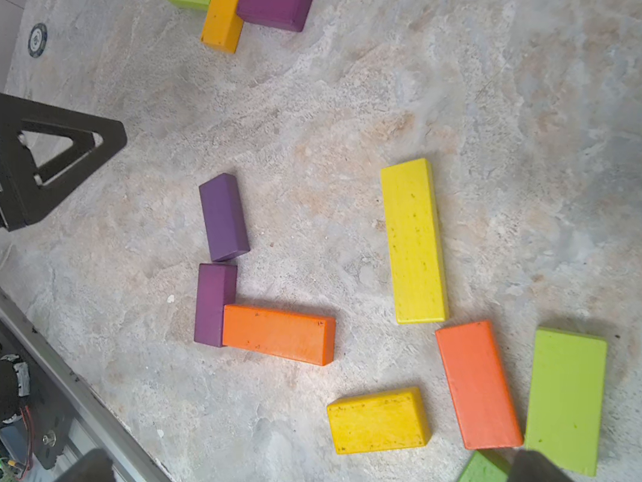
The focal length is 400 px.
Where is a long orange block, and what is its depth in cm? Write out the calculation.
Position in the image: (482, 403)
Edges: (451, 395), (506, 380)
Span in the image = √((506 - 451)² + (395 - 380)²) = 57 px
Real span ≈ 3.0 cm
Distance = focal length × real span / span in the image = 400 × 3.0 / 57 = 21.1 cm
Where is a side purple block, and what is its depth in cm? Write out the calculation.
Position in the image: (226, 228)
Edges: (217, 176), (230, 258)
Span in the image = √((230 - 217)² + (258 - 176)²) = 83 px
Real span ≈ 6.3 cm
Distance = focal length × real span / span in the image = 400 × 6.3 / 83 = 30.4 cm
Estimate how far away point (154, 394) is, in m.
0.372
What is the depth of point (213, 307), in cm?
32.2
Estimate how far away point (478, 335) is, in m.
0.222
